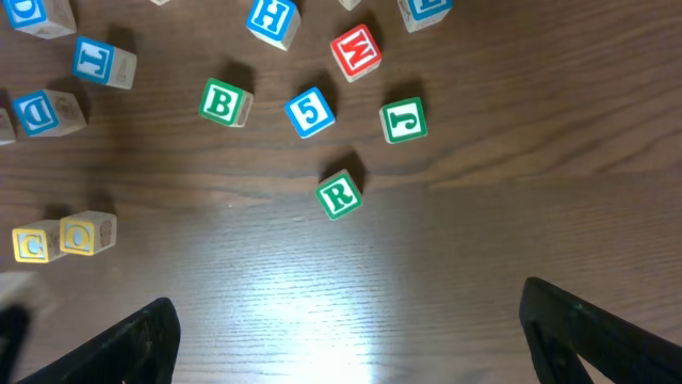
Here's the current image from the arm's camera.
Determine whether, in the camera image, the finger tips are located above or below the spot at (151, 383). The finger tips appear above the spot at (151, 383) in the camera image.
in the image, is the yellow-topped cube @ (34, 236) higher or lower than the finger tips In the image, the yellow-topped cube @ (34, 236) appears higher than the finger tips.
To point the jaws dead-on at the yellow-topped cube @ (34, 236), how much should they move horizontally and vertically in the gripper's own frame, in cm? To center the yellow-topped cube @ (34, 236) on the tool axis, the gripper moves 26.1 cm to the left and 8.7 cm down.
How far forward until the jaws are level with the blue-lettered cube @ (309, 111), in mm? Projected onto the approach axis, the distance from the fingertips to the blue-lettered cube @ (309, 111) comes to 198 mm.
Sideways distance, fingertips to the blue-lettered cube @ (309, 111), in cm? Taken left-right from the claw, the blue-lettered cube @ (309, 111) is located 2.3 cm to the left.
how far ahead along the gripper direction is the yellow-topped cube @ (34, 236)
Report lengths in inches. The approach-axis offset between the TCP and the yellow-topped cube @ (34, 236) is 7.0 in.
